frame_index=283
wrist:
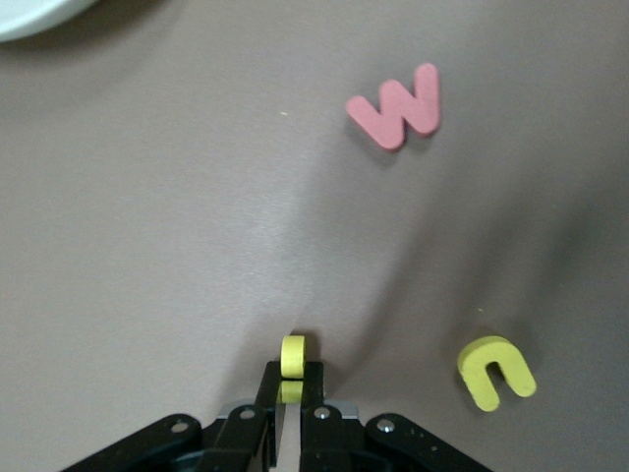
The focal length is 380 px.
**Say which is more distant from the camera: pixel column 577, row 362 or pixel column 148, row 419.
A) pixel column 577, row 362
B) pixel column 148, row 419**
B) pixel column 148, row 419

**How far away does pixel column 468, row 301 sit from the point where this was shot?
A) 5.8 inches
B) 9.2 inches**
A) 5.8 inches

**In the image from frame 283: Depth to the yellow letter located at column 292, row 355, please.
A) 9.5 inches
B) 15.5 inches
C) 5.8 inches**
C) 5.8 inches

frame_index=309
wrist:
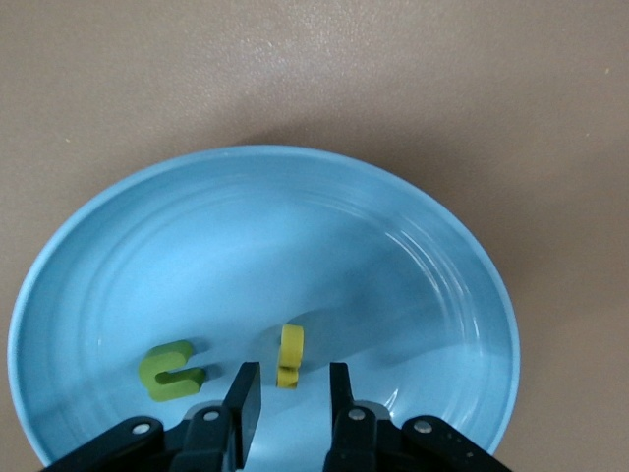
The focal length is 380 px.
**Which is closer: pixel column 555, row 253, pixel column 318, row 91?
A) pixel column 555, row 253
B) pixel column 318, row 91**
B) pixel column 318, row 91

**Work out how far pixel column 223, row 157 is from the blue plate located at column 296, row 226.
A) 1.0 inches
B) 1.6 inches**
B) 1.6 inches

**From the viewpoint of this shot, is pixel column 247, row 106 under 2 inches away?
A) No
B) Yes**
A) No

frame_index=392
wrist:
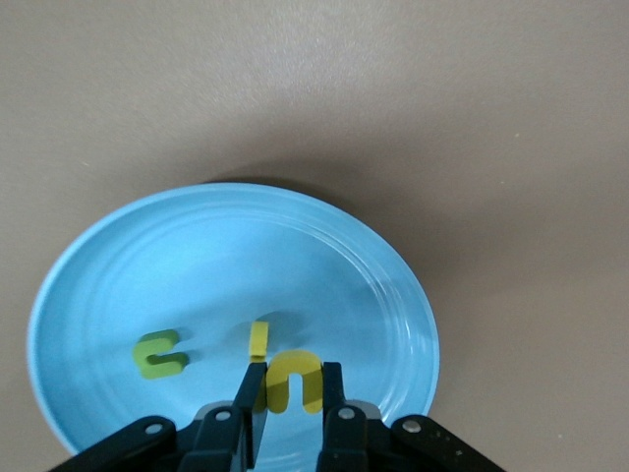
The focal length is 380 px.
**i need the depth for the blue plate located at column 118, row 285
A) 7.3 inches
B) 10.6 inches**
A) 7.3 inches

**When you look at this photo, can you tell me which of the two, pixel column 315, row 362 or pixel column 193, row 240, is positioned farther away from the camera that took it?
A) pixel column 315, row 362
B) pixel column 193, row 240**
B) pixel column 193, row 240

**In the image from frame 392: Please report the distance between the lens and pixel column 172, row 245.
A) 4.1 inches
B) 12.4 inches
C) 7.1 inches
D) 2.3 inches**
C) 7.1 inches

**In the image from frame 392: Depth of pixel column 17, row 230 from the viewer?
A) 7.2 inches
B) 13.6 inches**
A) 7.2 inches

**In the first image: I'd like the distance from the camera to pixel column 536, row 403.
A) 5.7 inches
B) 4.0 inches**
A) 5.7 inches

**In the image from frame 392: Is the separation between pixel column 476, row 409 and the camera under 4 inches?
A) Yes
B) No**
B) No

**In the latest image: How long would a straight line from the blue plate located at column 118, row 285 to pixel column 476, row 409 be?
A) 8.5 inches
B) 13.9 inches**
A) 8.5 inches

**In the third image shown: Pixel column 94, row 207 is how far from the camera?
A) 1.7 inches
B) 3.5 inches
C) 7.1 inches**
C) 7.1 inches

